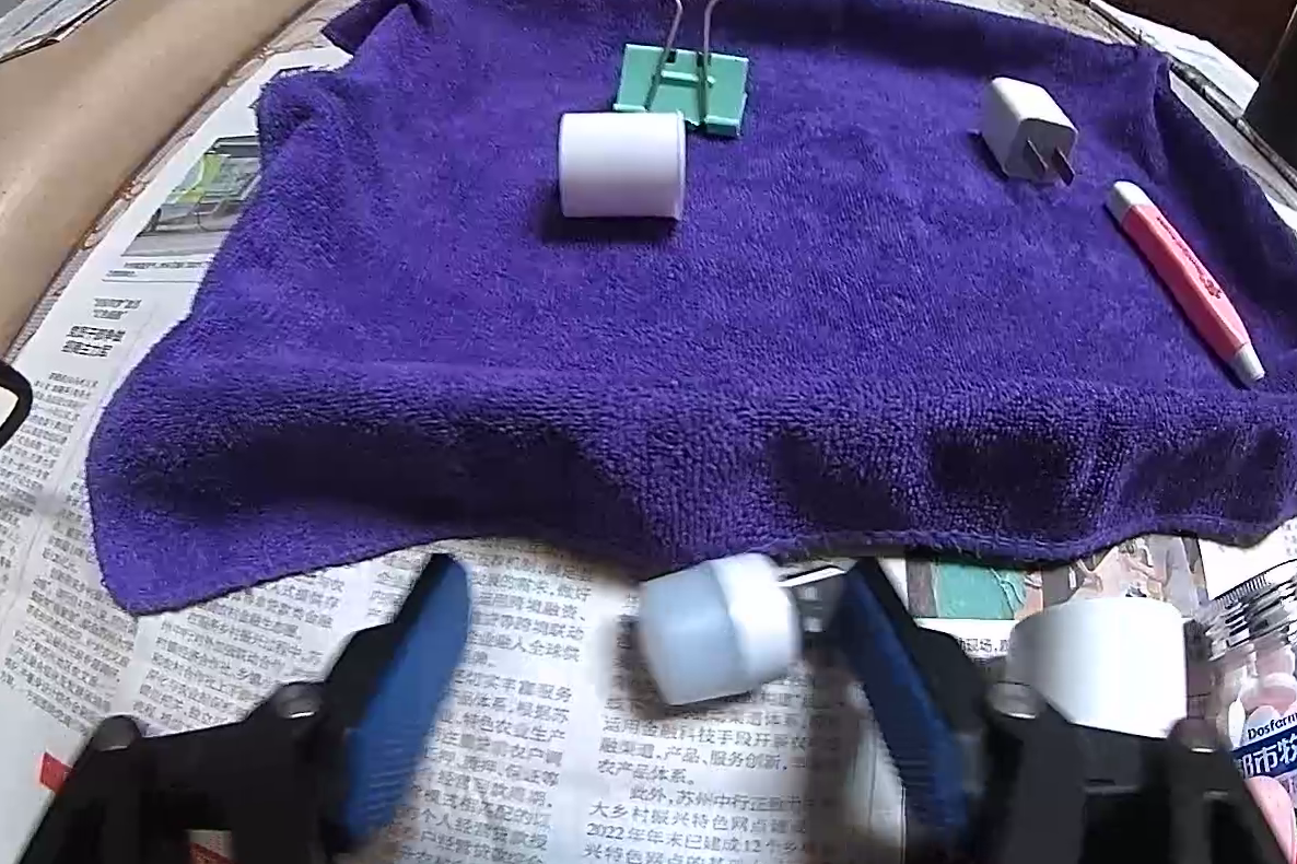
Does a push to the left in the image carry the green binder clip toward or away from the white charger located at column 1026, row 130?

away from

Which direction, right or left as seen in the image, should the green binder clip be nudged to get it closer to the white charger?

right

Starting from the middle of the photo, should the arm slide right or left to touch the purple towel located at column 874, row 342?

right

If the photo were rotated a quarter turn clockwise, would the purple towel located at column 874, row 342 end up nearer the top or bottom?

bottom

